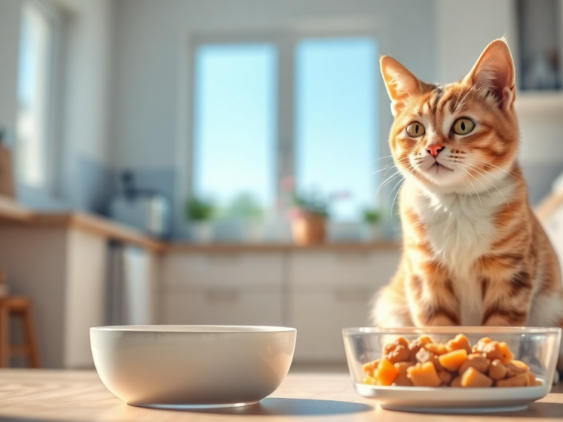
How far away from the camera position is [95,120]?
5024 mm

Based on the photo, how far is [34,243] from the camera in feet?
10.4

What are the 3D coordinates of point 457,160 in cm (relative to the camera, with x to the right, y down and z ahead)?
(23, -7, 94)

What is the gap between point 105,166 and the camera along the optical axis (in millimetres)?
5199

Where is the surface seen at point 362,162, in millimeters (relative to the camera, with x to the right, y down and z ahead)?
(588, -351, 5197)

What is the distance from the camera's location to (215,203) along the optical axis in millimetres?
5265

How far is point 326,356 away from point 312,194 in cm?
111

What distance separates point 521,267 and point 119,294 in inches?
117

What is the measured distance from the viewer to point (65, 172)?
462 centimetres

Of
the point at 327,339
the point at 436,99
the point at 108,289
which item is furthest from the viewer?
the point at 327,339

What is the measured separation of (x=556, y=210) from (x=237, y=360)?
3554 mm

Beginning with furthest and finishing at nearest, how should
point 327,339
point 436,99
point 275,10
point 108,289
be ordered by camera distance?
point 275,10 > point 327,339 > point 108,289 > point 436,99

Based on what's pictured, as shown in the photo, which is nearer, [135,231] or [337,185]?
[135,231]

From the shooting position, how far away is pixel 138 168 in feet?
17.2

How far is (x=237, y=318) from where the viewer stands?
4486mm

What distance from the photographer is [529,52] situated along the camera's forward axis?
14.3 ft

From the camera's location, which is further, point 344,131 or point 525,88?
point 344,131

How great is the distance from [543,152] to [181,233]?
254 centimetres

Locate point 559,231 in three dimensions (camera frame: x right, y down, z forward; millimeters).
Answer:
(1439, 107, 3681)

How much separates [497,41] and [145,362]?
1.91 feet

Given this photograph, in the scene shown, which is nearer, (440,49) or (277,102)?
(440,49)

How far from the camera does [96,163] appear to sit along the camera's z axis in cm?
504

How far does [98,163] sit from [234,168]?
0.96 meters
